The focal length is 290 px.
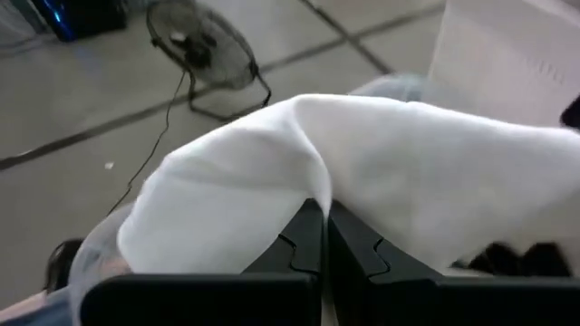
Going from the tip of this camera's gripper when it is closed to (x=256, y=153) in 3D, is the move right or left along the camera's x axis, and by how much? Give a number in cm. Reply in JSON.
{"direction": "left", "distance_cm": 2.3}

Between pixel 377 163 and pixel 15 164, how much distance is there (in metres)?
1.932

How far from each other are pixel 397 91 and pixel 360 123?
0.414 ft

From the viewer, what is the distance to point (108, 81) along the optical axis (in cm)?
180.6

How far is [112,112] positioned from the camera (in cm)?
162.9

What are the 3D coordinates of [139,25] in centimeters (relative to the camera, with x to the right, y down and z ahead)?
(-114.9, -105.1, 218.4)

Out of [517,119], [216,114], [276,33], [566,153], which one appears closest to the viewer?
[566,153]

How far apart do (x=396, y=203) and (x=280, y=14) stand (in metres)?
2.354

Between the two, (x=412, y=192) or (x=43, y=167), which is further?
(x=43, y=167)

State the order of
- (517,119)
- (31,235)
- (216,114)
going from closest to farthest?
1. (517,119)
2. (31,235)
3. (216,114)

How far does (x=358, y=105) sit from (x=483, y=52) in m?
0.128

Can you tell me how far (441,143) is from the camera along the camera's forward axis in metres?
0.107

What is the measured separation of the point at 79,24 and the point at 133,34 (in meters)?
0.375

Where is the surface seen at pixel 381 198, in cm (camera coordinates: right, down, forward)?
(3.4, 1.3, 11.1)

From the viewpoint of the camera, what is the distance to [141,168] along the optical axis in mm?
1386

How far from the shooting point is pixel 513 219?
108 millimetres

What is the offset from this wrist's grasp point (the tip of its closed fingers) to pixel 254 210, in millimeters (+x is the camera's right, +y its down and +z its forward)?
(-24, -2, 0)

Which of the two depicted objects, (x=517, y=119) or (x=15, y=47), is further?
(x=15, y=47)

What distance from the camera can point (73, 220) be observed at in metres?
1.241

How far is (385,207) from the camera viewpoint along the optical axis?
0.363ft

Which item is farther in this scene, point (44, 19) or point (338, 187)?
point (44, 19)

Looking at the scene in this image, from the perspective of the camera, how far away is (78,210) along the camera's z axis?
1267 millimetres

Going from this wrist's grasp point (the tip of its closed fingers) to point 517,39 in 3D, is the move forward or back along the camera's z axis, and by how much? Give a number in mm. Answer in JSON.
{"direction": "forward", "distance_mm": 51}

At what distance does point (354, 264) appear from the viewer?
0.064 metres

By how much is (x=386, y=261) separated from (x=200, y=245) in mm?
72

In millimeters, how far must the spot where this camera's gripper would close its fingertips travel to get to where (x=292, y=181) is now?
16

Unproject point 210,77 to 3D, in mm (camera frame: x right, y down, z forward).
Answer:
(-403, -438, 1453)
